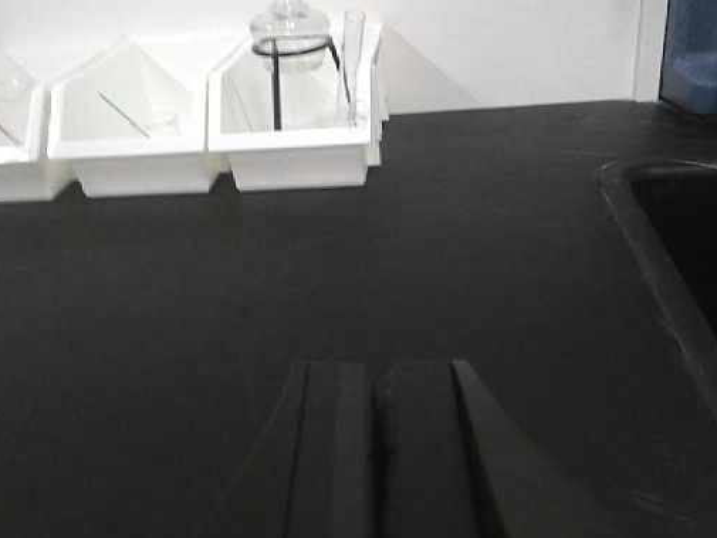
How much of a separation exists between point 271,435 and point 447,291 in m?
0.43

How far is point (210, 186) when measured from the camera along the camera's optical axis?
0.71m

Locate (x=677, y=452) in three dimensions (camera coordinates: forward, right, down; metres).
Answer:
(0.368, 0.165, 0.095)

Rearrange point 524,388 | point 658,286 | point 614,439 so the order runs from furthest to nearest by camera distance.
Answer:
1. point 658,286
2. point 524,388
3. point 614,439

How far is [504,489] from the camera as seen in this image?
0.266 ft

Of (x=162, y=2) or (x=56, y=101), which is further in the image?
(x=162, y=2)

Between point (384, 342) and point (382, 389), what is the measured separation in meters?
0.37

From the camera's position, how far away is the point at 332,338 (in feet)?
1.59

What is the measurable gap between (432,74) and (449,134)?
9.9 centimetres

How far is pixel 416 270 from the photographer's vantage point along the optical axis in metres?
0.55

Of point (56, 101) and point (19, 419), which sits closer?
point (19, 419)

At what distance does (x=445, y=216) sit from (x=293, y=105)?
206mm

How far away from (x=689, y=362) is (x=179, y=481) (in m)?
0.30

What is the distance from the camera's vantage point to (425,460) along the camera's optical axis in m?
0.09

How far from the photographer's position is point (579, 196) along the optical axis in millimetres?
630

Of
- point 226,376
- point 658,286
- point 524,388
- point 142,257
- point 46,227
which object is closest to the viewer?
point 524,388

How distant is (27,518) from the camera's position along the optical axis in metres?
0.38

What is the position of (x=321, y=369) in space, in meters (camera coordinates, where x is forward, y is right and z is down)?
(0.112, -0.006, 0.016)

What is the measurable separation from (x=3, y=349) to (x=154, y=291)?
10.9 cm

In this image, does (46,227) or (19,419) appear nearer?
(19,419)

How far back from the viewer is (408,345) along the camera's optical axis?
1.541ft

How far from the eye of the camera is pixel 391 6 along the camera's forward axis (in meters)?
0.80

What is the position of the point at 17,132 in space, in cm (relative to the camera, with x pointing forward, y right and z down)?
(74.7, -35.8, -14.4)
